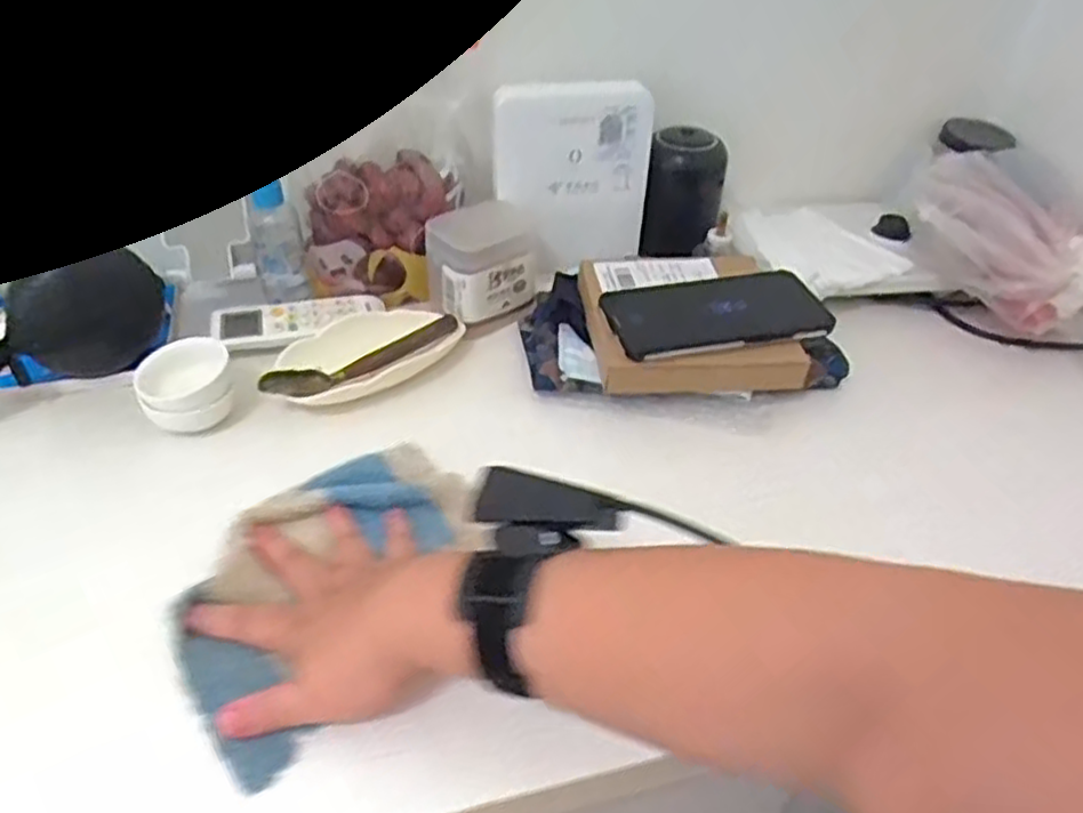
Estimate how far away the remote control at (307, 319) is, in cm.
62.5
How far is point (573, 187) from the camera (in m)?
0.643
